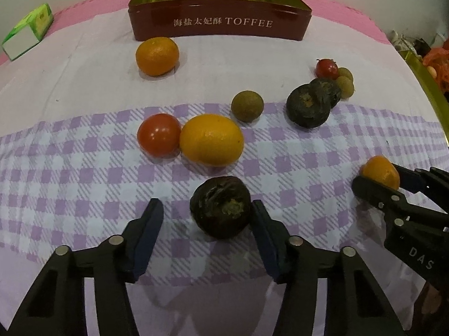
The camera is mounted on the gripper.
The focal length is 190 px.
From where the picture was taken, the wrinkled dark round fruit at (220, 202) is about 94 mm away.
The estimated width of the wrinkled dark round fruit at (220, 202) is 33 mm.
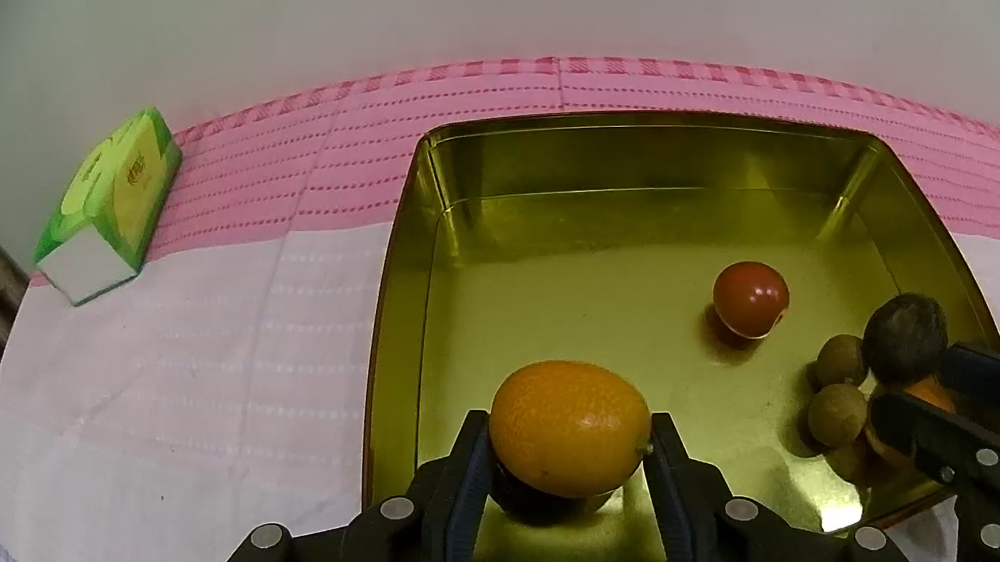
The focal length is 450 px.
From where the picture was taken, the dark round fruit at (841, 357) is about 146 mm away.
The estimated width of the orange at (570, 426) is 37 mm.
